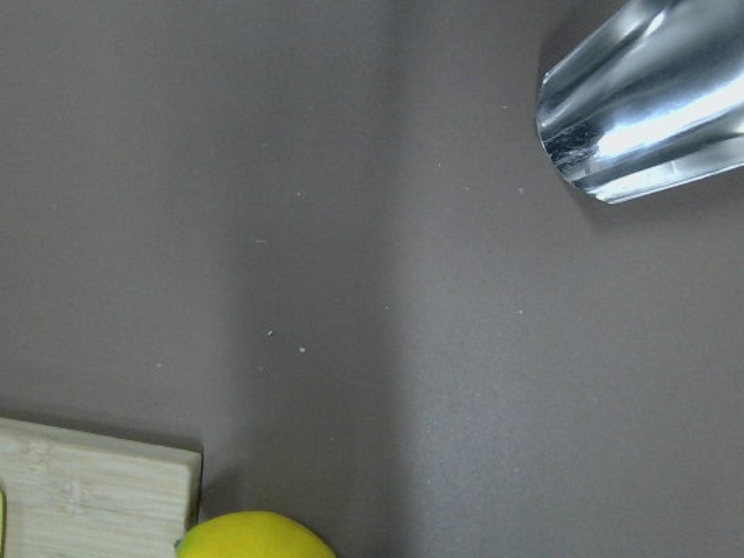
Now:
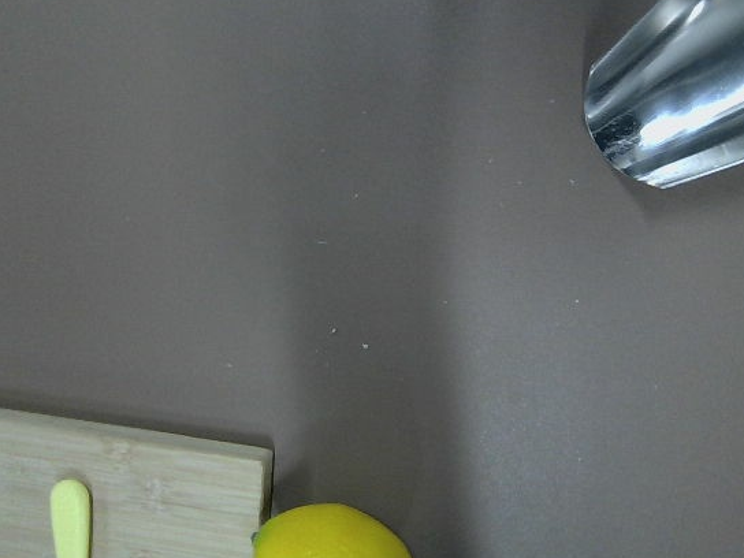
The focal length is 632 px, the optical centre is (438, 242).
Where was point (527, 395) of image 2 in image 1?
[467, 405]
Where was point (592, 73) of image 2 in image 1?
[546, 81]
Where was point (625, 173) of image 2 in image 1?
[575, 185]
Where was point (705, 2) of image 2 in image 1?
[663, 14]
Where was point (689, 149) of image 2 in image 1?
[640, 165]
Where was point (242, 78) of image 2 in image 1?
[182, 63]
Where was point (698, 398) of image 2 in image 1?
[636, 413]
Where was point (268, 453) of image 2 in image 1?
[197, 457]
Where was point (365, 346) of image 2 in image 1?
[303, 350]
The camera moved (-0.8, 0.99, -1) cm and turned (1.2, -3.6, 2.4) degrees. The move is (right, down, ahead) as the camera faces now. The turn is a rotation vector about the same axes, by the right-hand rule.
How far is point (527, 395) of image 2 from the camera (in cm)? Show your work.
Match in image 1: (467, 405)
Lens distortion: small
With the camera's turn undone = (467, 405) rotated by (-1.2, 3.6, -2.4) degrees = (514, 418)
Disparity in y = 418 − 395 = 23 px
Pixels from centre = 418 − 242 = 176 px
Depth = (focal length × move down − pixels from centre × move ahead) / disparity = (632 × 0.99 − 176 × (-1)) / 23 = (625.68 − (-176)) / 23 = 801.68 / 23 = 34.9 cm
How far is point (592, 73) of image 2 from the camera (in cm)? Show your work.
Match in image 1: (546, 81)
Lens distortion: small
With the camera's turn undone = (546, 81) rotated by (-1.2, 3.6, -2.4) degrees = (580, 88)
Disparity in y = 88 − 73 = 15 px
Pixels from centre = 88 − 242 = -154 px
Depth = (focal length × move down − pixels from centre × move ahead) / disparity = (632 × 0.99 − (-154) × (-1)) / 15 = (625.68 − 154) / 15 = 471.68 / 15 = 31.4 cm
